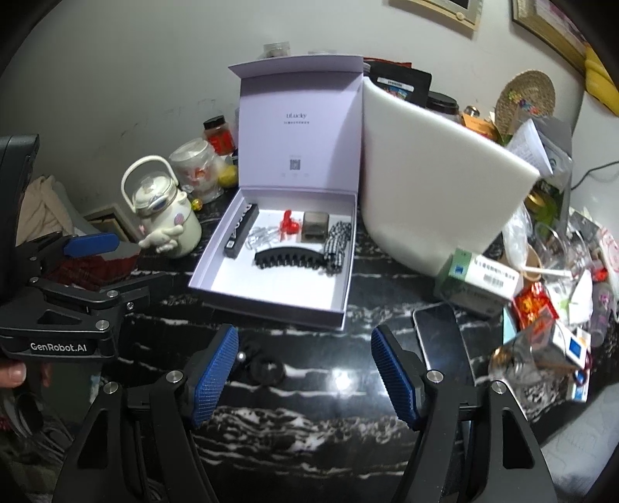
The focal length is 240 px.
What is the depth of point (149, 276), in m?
0.12
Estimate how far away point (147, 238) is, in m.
0.34
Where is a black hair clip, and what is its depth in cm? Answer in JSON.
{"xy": [286, 255], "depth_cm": 38.2}
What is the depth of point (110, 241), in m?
0.17
